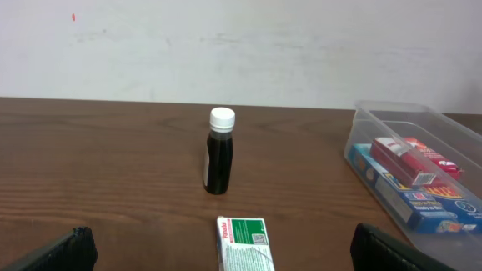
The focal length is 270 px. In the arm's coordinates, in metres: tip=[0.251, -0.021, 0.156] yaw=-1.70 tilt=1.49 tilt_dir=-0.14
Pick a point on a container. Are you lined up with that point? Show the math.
Container: at (434, 213)
Where the gripper would land if lowered vertically: below the image
Gap right in the image: about 0.267 m
Gap up in the image: about 0.161 m
Image right, in the arm's axes = (cos(yaw), sin(yaw)) = (cos(-1.70), sin(-1.70)) = (-0.129, -0.992)
Image up, in the arm's axes = (-sin(yaw), cos(yaw)) = (0.992, -0.129)
Move = gap right * image right + gap up * image up = 0.267 * (-0.129, -0.992) + 0.161 * (0.992, -0.129) = (0.125, -0.286) m
Goal = tip + move = (0.251, -0.021) + (0.125, -0.286) = (0.376, -0.307) m
Distance to move = sqrt(0.125^2 + (-0.286)^2) = 0.312 m
Lined up (within 0.02 m)? 0.312 >= 0.02, so no
